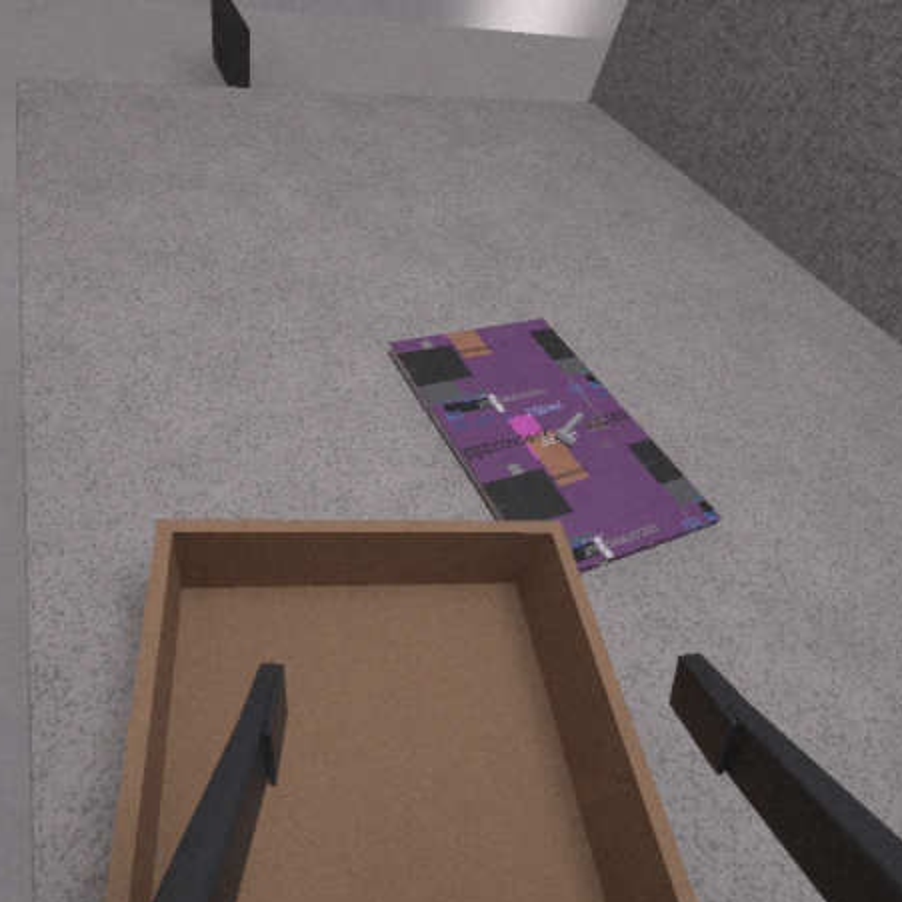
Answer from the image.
<question>Move the end effector until it points at pixel [323, 741] — how far in each direction, sideways and vertical? Reply in plain English.</question>
<answer>Move the gripper 5 centimetres to the left and 12 centimetres down.</answer>
<question>Lateral offset, tool tip to the hex key? Reply in plain English.</question>
<answer>For the hex key: 13 centimetres to the right.</answer>
<question>Where's the bin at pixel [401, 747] relative to you, gripper frame, all three ways? Reply in plain English.</question>
<answer>Shift 1 centimetre to the left, 13 centimetres down and 10 centimetres forward.</answer>
